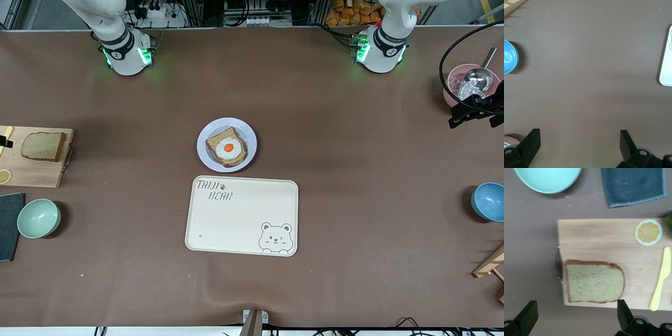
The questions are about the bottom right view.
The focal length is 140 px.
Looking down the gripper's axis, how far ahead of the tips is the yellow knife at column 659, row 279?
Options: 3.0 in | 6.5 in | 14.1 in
6.5 in
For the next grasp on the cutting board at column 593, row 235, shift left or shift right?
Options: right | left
right
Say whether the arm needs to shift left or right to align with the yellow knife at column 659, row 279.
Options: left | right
right
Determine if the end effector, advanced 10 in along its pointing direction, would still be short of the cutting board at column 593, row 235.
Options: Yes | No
No
